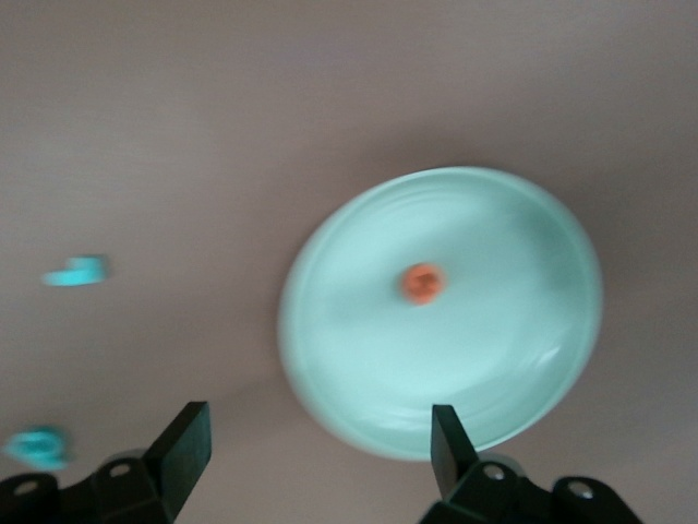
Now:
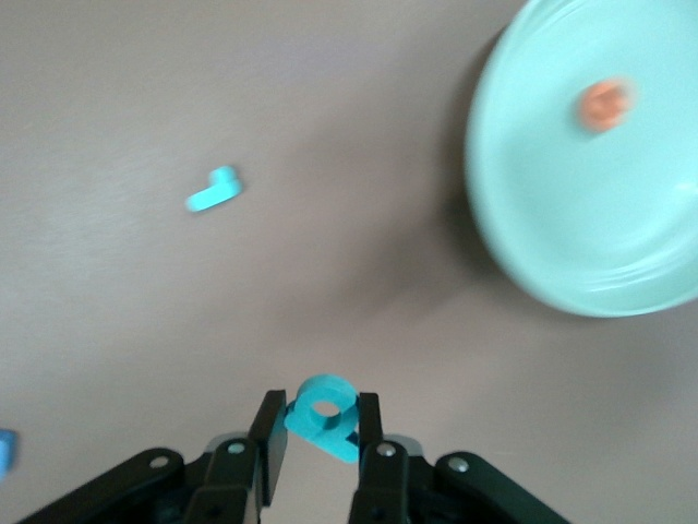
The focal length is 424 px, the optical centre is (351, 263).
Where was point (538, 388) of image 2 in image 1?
[335, 493]
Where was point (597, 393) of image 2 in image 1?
[387, 508]
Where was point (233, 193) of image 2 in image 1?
[90, 283]
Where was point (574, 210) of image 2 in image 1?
[386, 359]
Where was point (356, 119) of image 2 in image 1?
[209, 246]
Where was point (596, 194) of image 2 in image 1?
[407, 351]
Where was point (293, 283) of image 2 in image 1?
[133, 362]
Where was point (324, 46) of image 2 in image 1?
[192, 183]
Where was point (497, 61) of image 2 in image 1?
[324, 237]
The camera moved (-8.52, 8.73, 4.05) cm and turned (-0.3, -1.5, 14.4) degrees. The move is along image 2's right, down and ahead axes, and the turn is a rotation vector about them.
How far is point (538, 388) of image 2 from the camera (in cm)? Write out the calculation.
In image 1: (335, 493)
Lens distortion: small
Corrected for the turn = (335, 493) rotated by (0.3, 1.5, -14.4) degrees = (403, 486)
Disparity in x = 403 - 538 = -135 px
Pixels from centre = 403 - 351 = 52 px
Depth = (focal length × move right - pixels from centre × move ahead) / disparity = (424 × (-8.52) - 52 × 4.05) / (-135) = (-3612.48 - 210.6) / (-135) = -3823.08 / (-135) = 28.3 cm
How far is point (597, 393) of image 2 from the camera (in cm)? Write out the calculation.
In image 1: (387, 508)
Lens distortion: small
Corrected for the turn = (387, 508) rotated by (0.3, 1.5, -14.4) degrees = (458, 488)
Disparity in x = 458 - 597 = -139 px
Pixels from centre = 458 - 351 = 107 px
Depth = (focal length × move right - pixels from centre × move ahead) / disparity = (424 × (-8.52) - 107 × 4.05) / (-139) = (-3612.48 - 433.35) / (-139) = -4045.83 / (-139) = 29.1 cm
